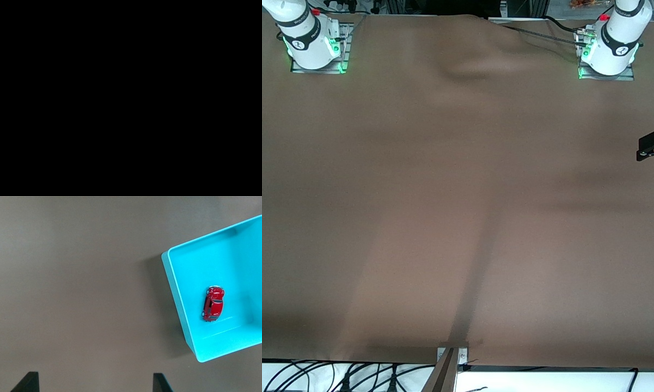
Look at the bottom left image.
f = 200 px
Question: Say how far the red beetle toy near column 213, row 304 is from the blue box near column 177, row 296.
1: 7.0 in
2: 4.4 in
3: 11.2 in
4: 2.7 in
Answer: 2

Question: Find the depth of the blue box near column 177, row 296.
1: 20.2 in
2: 14.4 in
Answer: 1

Question: What would the red beetle toy near column 213, row 304 measure tip to tip?
1: 8.4 in
2: 3.9 in
Answer: 2

